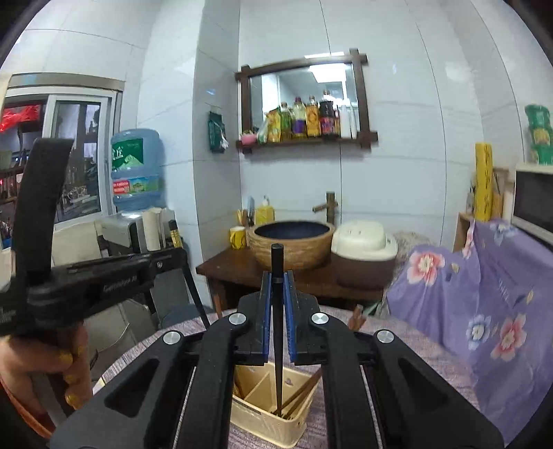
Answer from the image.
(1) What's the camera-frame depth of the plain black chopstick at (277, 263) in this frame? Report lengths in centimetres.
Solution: 11.6 centimetres
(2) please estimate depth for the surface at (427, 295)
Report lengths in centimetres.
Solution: 53.2 centimetres
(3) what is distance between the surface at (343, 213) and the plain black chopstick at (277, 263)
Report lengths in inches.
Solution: 40.5 inches
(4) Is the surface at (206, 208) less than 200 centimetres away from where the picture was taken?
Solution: Yes
